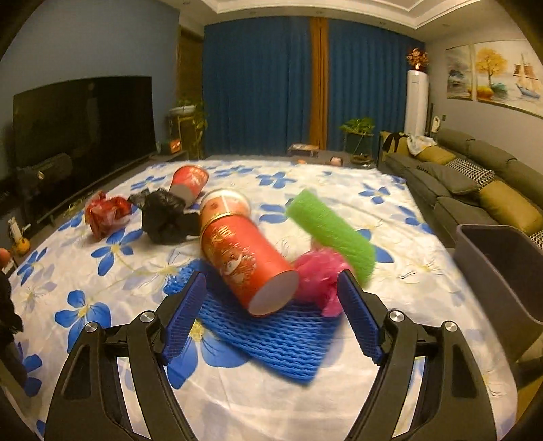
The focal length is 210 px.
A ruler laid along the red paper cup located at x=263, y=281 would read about 0.098 metres.
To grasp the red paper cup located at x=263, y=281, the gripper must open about 0.048 metres.
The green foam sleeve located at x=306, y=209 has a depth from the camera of 0.200 metres.
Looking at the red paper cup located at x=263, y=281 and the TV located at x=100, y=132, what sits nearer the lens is the red paper cup.
